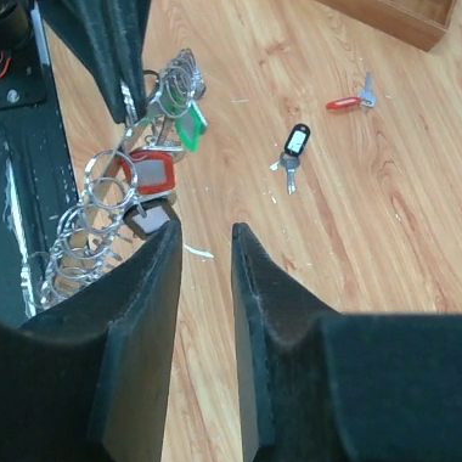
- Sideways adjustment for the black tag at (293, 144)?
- right: 3.5 inches
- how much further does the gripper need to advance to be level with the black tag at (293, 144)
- 12.4 inches
